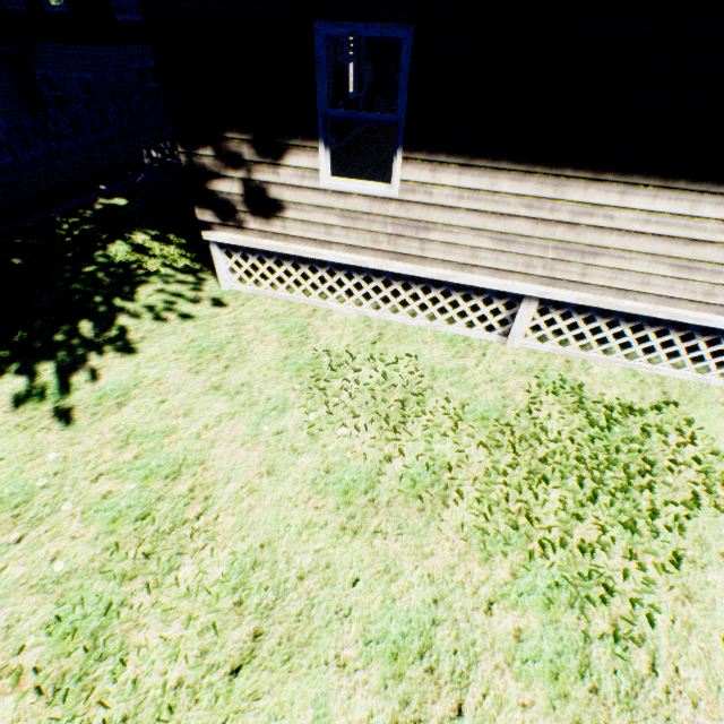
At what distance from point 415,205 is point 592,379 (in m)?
3.44

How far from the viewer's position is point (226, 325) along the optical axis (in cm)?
574

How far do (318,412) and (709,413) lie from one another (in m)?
5.08

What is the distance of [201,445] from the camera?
13.5 ft

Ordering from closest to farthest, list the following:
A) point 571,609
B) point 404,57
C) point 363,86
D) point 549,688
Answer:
point 549,688
point 571,609
point 404,57
point 363,86

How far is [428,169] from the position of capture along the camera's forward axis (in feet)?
14.0

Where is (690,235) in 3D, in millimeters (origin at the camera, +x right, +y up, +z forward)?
(3614, 1387, 3980)

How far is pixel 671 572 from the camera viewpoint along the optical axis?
10.7 feet

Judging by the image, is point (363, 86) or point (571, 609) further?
point (363, 86)

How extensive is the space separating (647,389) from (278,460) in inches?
197

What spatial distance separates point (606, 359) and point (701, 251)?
5.74ft

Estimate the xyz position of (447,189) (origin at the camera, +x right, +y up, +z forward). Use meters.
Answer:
(1.03, 2.08, 4.37)

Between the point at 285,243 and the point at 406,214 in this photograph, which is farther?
the point at 285,243

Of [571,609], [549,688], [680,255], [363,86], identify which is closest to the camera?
[549,688]

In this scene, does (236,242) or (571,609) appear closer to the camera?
(571,609)

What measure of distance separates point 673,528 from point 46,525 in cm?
608

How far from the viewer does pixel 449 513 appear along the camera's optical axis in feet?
11.9

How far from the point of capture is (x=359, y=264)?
5246 millimetres

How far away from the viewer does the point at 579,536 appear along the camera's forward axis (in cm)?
351

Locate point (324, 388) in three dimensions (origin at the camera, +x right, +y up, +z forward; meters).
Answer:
(-0.50, -0.35, 4.75)

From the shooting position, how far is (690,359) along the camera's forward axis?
5.50 m

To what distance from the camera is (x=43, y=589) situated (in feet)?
10.0

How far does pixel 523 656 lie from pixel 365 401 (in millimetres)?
2827
